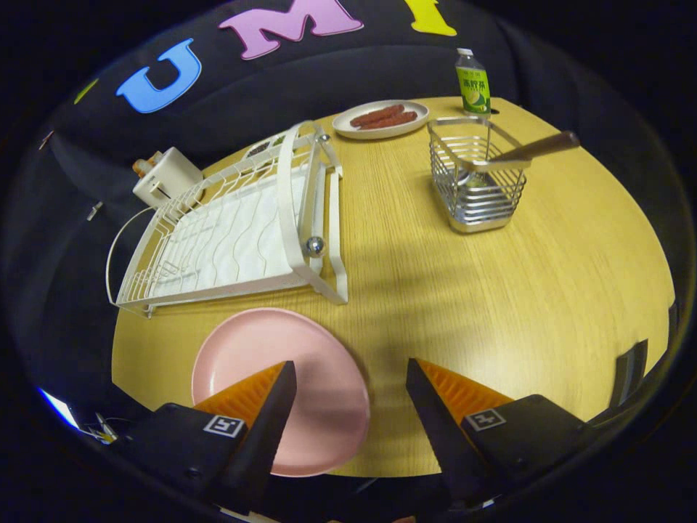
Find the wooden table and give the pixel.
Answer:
(497, 291)

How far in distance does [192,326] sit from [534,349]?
39.9cm

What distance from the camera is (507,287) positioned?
0.18m

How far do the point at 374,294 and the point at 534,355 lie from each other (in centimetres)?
16.4

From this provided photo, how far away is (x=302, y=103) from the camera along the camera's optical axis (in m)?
0.53

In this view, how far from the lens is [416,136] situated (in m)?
0.35

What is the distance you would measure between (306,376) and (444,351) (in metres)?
0.12

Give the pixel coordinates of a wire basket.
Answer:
[477, 185]

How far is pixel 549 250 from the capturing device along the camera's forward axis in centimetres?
18.0

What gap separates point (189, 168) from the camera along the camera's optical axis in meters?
0.48

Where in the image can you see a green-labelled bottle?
(473, 83)

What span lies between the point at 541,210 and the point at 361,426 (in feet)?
1.03

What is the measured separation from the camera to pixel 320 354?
0.19 m

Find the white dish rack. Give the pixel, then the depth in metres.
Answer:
(229, 232), 0.336 metres

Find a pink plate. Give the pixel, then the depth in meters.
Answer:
[314, 397], 0.170 meters

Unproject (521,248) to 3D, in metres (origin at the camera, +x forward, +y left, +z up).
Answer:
(0.193, -0.173, 0.018)

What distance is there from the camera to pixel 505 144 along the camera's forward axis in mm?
294

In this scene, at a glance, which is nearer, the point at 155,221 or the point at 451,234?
the point at 451,234

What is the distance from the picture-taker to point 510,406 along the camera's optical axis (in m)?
0.06

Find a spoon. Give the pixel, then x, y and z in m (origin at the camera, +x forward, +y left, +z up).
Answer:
(519,154), at (0.131, -0.132, 0.098)

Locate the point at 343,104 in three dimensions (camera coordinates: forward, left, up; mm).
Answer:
(548, 17, 527)

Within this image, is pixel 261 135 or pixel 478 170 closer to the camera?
pixel 478 170

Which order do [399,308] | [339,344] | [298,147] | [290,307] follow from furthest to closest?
[298,147], [290,307], [399,308], [339,344]
